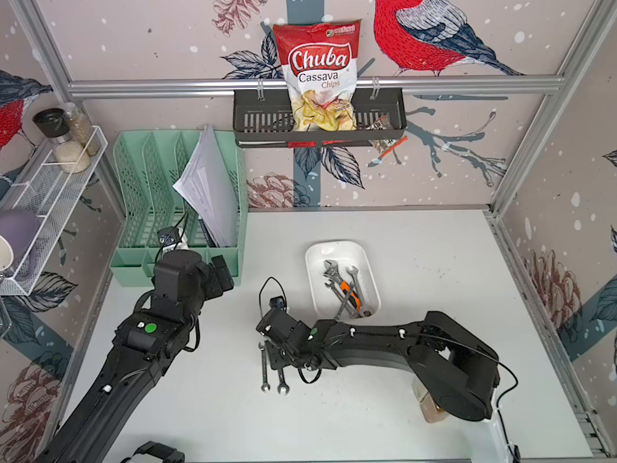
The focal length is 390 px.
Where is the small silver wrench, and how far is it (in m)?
(265, 387), 0.877 m
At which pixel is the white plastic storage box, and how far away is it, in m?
(344, 283), 1.039 m
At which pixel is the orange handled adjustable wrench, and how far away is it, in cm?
(331, 270), 107.0 cm
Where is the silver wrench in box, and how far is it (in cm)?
(344, 299), 101.4 cm
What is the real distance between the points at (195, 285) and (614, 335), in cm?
88.5
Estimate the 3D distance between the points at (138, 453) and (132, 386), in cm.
24.9
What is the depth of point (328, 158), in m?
1.168
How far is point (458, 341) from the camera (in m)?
0.532
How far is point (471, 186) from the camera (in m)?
1.239
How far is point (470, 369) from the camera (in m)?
0.509
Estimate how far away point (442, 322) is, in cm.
53.7
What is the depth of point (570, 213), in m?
0.946
